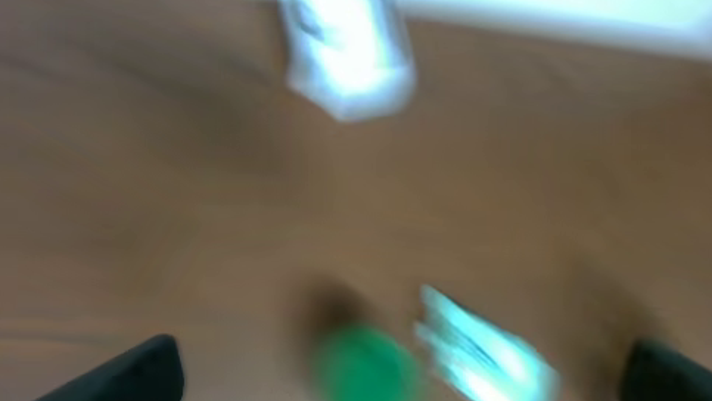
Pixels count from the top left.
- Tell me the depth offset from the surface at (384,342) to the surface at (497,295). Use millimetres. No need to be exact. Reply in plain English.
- Relative to the surface at (384,342), the surface at (497,295) is further back by 77 mm.
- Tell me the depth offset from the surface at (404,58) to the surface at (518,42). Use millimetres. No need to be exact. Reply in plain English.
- Relative to the surface at (404,58), the surface at (518,42) is further back by 90 mm.
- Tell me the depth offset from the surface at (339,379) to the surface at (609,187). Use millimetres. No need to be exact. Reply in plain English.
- Relative to the surface at (339,379), the surface at (609,187) is further back by 219 mm.
